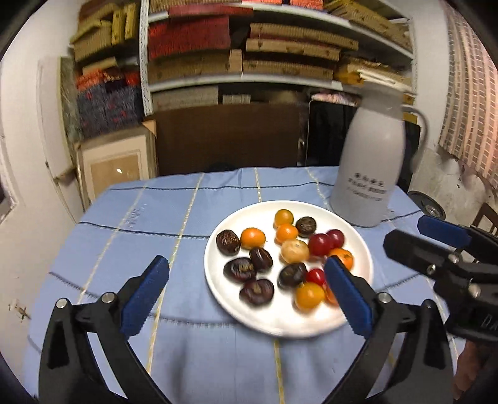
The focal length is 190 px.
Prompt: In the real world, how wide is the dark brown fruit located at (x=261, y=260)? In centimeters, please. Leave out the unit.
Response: 2.7

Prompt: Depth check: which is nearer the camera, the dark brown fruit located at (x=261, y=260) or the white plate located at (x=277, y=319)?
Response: white plate

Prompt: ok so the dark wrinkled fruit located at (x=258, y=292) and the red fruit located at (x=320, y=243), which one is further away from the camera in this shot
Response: red fruit

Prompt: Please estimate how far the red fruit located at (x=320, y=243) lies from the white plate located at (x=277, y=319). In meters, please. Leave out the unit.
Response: 0.126

